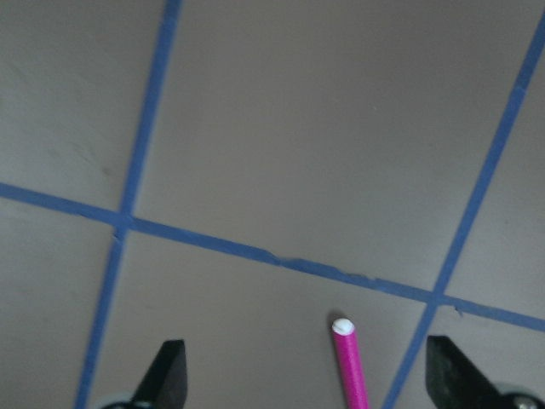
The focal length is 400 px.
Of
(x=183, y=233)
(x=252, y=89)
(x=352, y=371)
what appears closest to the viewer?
(x=252, y=89)

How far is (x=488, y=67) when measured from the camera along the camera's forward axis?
0.265 metres

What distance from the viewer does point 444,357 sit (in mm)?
130

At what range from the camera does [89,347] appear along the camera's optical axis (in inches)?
11.77

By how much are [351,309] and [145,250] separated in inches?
6.30

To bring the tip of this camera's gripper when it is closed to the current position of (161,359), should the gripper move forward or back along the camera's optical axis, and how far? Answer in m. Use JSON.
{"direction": "back", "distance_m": 0.031}

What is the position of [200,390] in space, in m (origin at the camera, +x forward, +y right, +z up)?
(0.313, -0.058, -0.147)

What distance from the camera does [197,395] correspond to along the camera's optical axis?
31.4cm

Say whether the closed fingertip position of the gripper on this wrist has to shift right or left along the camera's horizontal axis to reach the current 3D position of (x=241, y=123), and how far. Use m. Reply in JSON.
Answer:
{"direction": "left", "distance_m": 0.034}

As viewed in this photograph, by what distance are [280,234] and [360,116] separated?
0.326 feet

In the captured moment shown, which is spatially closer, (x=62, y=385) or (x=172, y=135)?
(x=172, y=135)

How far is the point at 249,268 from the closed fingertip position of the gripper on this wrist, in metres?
0.135

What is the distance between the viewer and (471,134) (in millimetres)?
276

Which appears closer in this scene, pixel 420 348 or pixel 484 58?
pixel 484 58

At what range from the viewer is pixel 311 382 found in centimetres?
31.7

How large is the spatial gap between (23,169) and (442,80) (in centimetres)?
28.7

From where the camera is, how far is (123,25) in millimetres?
247

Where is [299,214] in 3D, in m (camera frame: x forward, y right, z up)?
(0.283, 0.018, -0.007)

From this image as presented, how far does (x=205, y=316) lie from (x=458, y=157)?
21.7cm

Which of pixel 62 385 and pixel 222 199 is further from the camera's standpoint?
pixel 62 385

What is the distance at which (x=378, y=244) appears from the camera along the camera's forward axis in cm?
29.2

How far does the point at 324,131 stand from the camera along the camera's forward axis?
270 mm

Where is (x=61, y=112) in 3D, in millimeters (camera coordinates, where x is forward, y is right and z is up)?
(258, -139, 60)

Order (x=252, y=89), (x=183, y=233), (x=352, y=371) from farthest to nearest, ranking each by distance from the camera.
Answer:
(x=352, y=371), (x=183, y=233), (x=252, y=89)

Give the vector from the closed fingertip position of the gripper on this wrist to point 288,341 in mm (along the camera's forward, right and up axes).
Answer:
(147, -1, -48)

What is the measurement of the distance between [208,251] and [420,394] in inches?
8.34

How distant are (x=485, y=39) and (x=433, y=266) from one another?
16.1 cm
